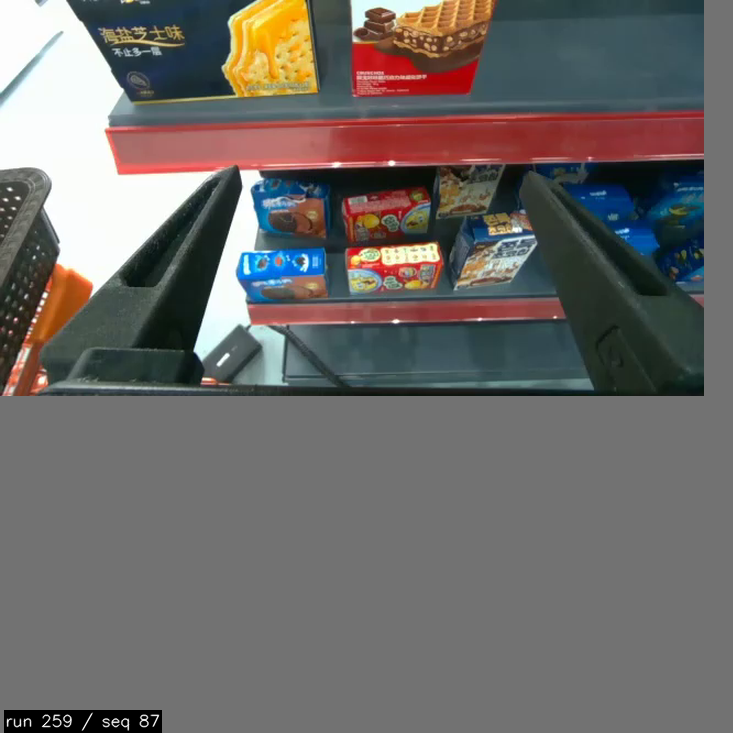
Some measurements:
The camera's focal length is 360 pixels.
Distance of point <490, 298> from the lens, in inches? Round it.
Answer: ~23in
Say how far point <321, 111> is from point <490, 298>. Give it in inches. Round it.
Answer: ~18in
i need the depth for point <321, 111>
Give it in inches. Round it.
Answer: ~11in
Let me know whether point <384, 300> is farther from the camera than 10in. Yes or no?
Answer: Yes
